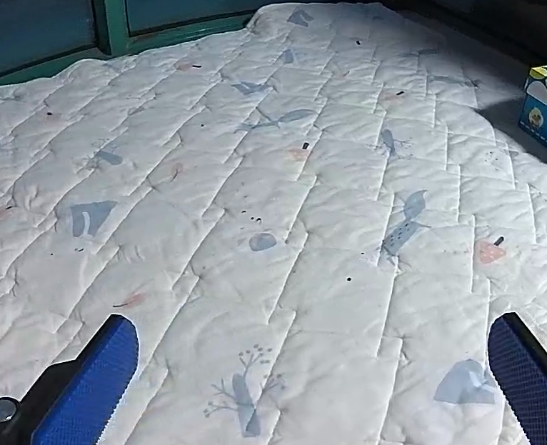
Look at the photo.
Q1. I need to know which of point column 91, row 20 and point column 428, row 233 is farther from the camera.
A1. point column 91, row 20

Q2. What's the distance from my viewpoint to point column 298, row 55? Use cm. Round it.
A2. 63

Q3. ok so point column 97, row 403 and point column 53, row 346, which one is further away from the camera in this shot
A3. point column 53, row 346

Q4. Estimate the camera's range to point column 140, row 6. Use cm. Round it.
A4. 65

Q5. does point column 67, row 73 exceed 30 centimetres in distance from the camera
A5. yes

